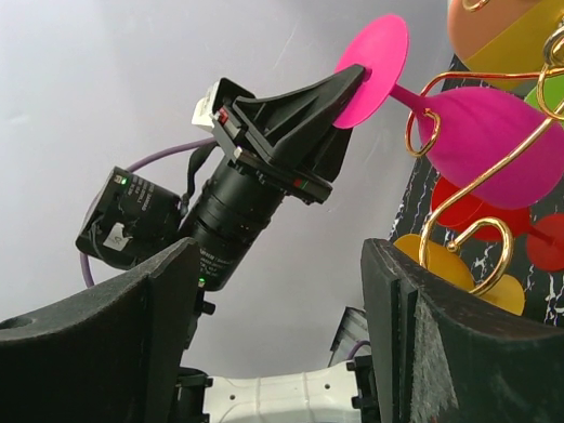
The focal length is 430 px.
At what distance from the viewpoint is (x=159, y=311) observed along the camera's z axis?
10.9 cm

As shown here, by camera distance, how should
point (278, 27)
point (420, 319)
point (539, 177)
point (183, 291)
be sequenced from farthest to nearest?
point (278, 27), point (539, 177), point (183, 291), point (420, 319)

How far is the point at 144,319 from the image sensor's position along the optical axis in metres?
0.10

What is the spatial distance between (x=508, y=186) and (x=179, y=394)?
0.46m

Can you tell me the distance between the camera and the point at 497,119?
27.5 centimetres

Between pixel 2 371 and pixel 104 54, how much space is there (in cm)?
72.9

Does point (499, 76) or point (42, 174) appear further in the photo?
point (42, 174)

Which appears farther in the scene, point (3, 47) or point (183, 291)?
point (3, 47)

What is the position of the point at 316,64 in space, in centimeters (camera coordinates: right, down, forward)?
(6.5, -27.6, 78.7)

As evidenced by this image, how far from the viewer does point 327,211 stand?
83.1 cm

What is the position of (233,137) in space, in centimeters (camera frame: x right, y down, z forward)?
(-3.5, -5.4, 31.1)

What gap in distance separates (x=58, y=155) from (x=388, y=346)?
0.70 m

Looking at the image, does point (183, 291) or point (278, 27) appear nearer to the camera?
point (183, 291)

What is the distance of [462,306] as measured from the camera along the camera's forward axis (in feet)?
0.27

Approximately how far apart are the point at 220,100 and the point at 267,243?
0.46 meters

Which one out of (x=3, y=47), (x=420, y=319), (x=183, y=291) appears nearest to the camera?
(x=420, y=319)

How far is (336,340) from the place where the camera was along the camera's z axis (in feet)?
2.85

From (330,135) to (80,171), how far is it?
1.798 feet

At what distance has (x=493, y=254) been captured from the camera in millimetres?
589

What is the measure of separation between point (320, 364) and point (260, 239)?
0.954 ft

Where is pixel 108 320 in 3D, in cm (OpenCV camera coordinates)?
(-3.2, 2.0, 8.2)

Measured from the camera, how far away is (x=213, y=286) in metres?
0.34

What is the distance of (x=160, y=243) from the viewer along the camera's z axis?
31.7 centimetres
